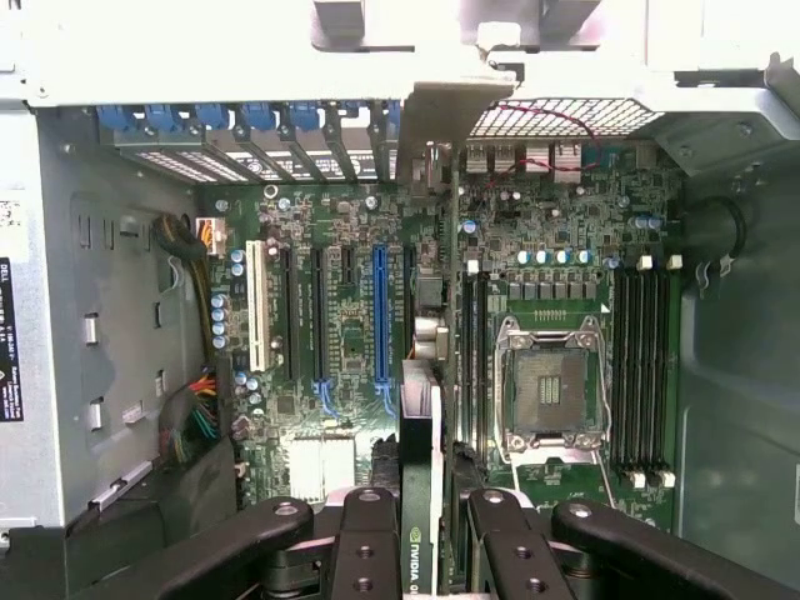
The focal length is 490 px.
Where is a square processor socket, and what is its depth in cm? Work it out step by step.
Location: (548, 384)
Opposite edges: (549, 349), (549, 433)
Apparent size = 433 - 349 = 84 px
True size: about 5.8 cm
Depth = focal length * true size / apparent size = 490 * 5.8 / 84 = 33.8 cm
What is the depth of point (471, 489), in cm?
11.6
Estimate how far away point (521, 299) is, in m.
0.335
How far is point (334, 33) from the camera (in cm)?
33.0
